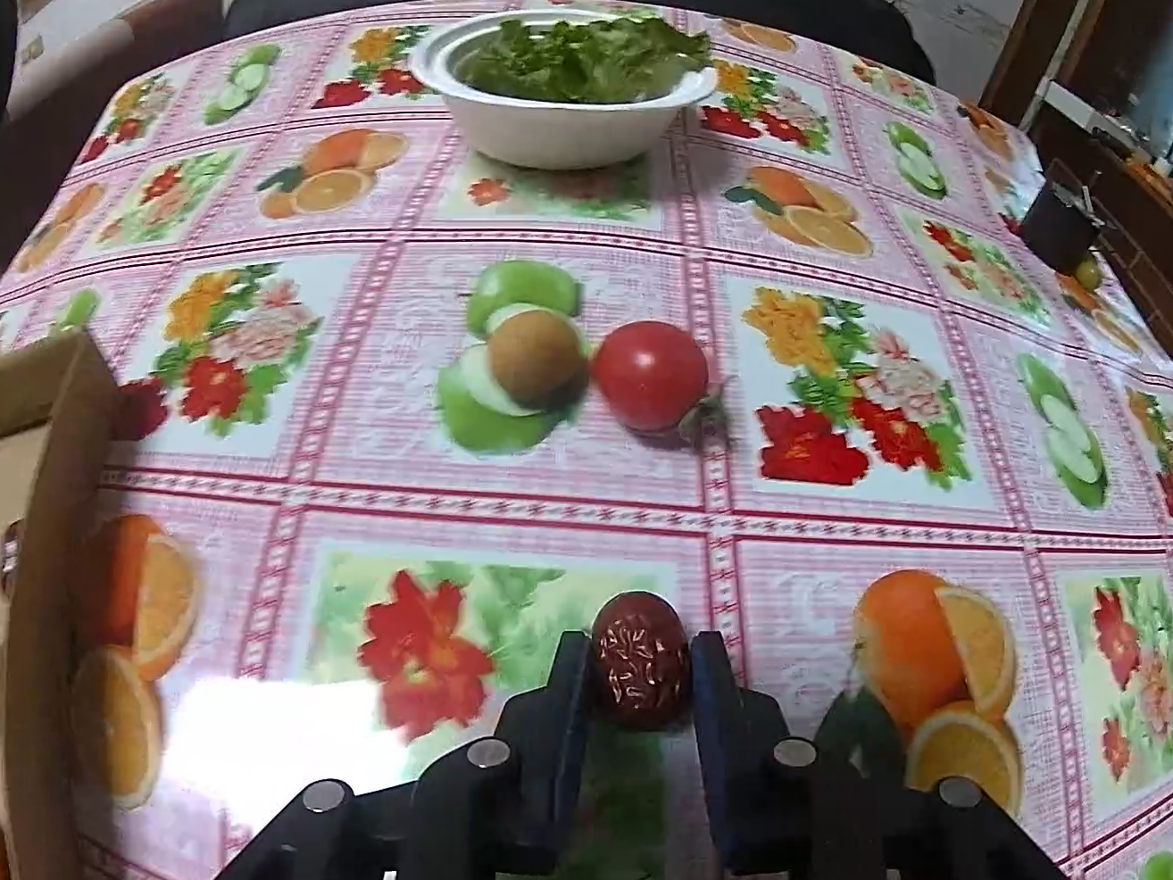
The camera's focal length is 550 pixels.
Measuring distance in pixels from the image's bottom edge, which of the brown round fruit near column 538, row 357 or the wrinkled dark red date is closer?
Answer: the wrinkled dark red date
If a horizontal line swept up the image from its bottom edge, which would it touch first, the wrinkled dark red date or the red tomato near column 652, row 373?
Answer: the wrinkled dark red date
